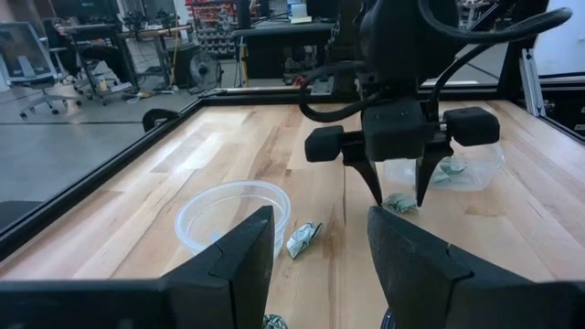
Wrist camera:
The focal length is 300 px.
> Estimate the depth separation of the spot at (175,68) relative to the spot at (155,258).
303 centimetres
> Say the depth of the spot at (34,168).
210 centimetres
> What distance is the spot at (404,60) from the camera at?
21 centimetres
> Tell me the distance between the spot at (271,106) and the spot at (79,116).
312 centimetres
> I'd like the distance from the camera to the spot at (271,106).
66 centimetres
